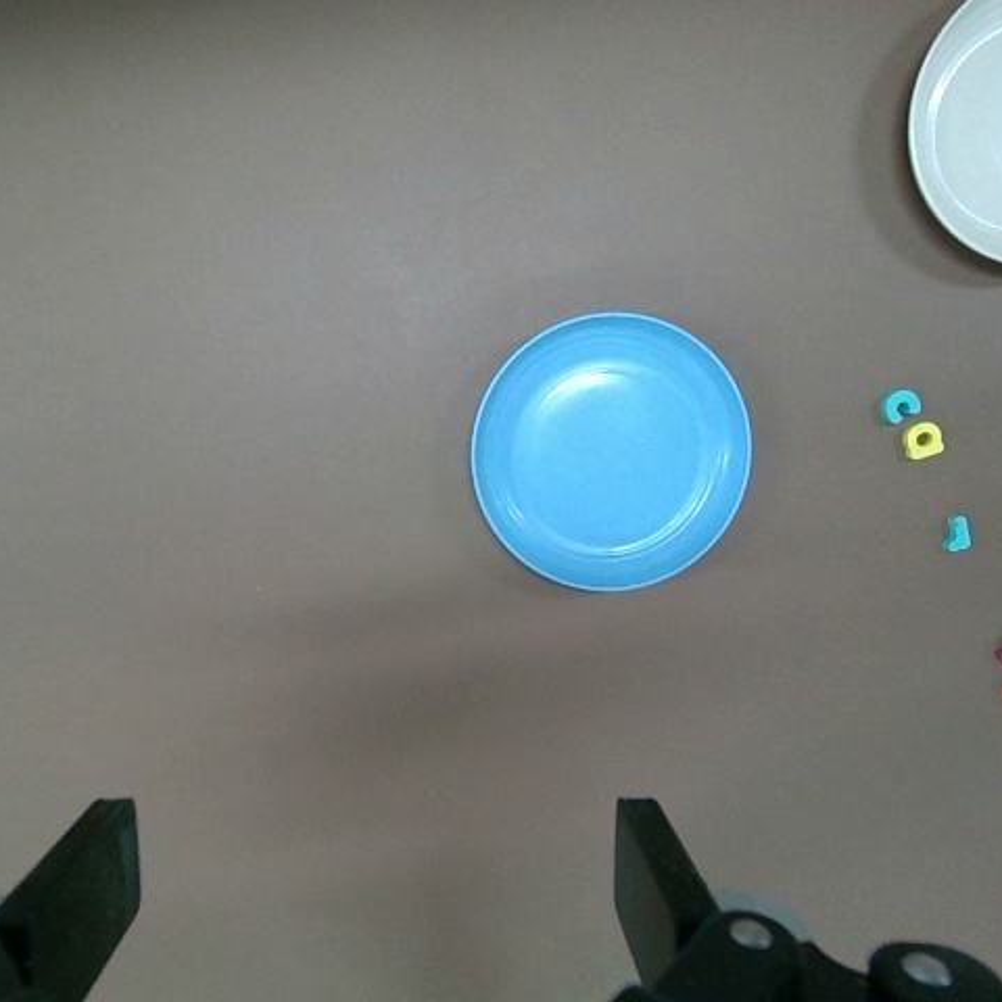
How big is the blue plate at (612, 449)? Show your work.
True size ≈ 19.6 cm
Opposite edges: (472, 451), (750, 451)
Size in pixels = 750 - 472 = 278 px
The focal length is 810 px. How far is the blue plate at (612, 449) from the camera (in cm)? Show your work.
Distance from the camera = focal length × true size / size in pixels = 810 × 19.6 / 278 = 57.1 cm
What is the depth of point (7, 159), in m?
0.580
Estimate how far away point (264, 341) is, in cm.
59.1
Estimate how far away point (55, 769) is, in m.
0.643
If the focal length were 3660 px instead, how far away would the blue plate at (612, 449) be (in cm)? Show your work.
Distance from the camera = focal length × true size / size in pixels = 3660 × 19.6 / 278 = 258.0 cm
